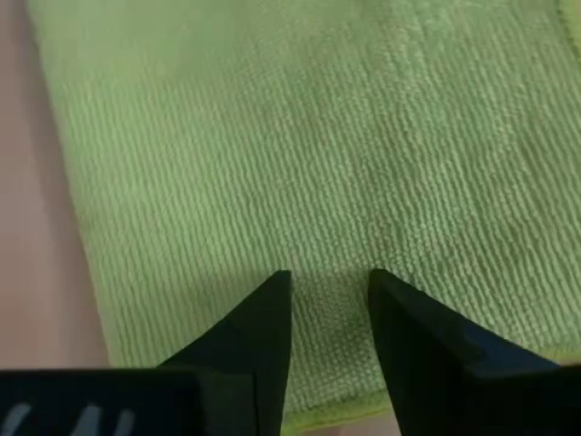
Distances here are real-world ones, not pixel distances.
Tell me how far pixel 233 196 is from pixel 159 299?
0.128 ft

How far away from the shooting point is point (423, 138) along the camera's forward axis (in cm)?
11.1

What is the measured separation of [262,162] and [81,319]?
0.076 meters

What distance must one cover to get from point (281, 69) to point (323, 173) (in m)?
0.035

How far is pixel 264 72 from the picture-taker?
0.121 metres

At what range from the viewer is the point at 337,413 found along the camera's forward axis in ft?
0.358

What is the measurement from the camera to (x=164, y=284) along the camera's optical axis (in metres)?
0.120

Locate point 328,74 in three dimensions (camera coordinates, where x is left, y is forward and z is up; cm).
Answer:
(-1.1, 11.8, 4.3)

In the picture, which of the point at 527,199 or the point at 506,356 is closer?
the point at 506,356

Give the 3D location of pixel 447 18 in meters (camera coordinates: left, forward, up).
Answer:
(-0.046, 0.114, 0.058)

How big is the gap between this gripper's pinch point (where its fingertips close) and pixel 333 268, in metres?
0.005

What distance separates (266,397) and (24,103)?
12.9 cm

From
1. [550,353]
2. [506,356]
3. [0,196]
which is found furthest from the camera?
[0,196]

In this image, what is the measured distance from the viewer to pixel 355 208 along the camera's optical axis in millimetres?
112

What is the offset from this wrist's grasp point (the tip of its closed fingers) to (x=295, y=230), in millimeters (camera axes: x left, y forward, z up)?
(9, 4, 15)

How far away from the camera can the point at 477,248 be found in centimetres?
10.6

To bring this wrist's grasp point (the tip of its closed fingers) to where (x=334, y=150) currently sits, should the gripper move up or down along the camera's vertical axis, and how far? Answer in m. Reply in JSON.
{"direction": "up", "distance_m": 0.038}

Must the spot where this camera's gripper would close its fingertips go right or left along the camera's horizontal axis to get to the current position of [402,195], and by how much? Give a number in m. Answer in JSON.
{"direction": "right", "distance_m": 0.020}

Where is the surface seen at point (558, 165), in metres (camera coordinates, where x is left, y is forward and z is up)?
(-0.073, 0.105, 0.014)

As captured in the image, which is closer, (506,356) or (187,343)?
(506,356)

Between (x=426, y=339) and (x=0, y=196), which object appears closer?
(x=426, y=339)

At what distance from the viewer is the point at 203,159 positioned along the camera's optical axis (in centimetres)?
12.1

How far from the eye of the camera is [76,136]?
0.425 feet

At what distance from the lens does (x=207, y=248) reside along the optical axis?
0.118 m

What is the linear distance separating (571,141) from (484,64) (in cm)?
3.2

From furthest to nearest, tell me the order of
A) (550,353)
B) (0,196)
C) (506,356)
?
1. (0,196)
2. (550,353)
3. (506,356)

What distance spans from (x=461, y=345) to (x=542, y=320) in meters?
0.055
